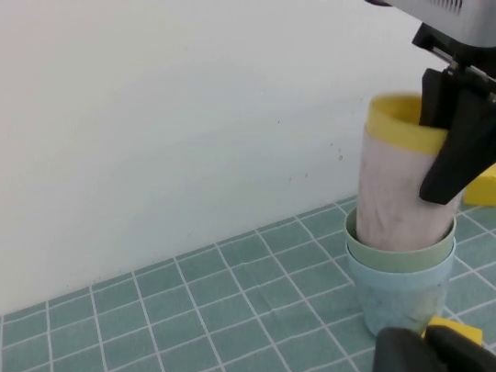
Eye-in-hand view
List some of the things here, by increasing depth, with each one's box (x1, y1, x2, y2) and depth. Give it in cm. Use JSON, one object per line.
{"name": "green cup", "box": [344, 209, 457, 273], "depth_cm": 38.7}
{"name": "light blue cup", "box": [347, 240, 456, 335], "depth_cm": 41.0}

